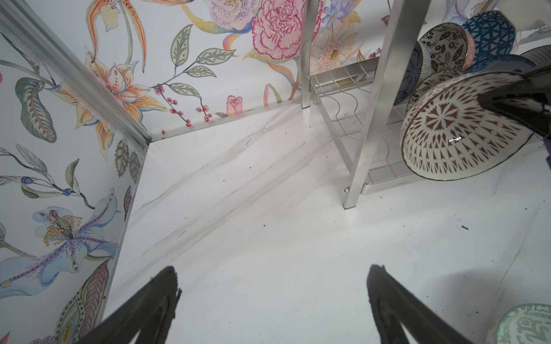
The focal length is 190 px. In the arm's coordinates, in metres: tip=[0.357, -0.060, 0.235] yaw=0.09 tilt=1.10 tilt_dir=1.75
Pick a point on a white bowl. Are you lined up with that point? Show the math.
White bowl: at (459, 127)
Where the gripper would land if it went straight down: (298, 304)
Error right in the image ≈ 0.208 m
Error up in the image ≈ 0.149 m
Image right, in the arm's axes = (cos(yaw), sin(yaw)) = (cos(0.09), sin(0.09)) = (0.996, 0.090)
Image up, in the arm's axes = (-sin(yaw), cos(yaw)) = (-0.090, 0.996)
Move = error right × image right + error up × image up = 0.208 × (0.996, 0.090) + 0.149 × (-0.090, 0.996) = (0.194, 0.167) m
Target = tip + move = (0.357, -0.060) + (0.194, 0.167) = (0.551, 0.107) m
Length of the move = √(0.194² + 0.167²) = 0.256 m
Lined up (within 0.02 m)? 0.256 ≥ 0.02, so no
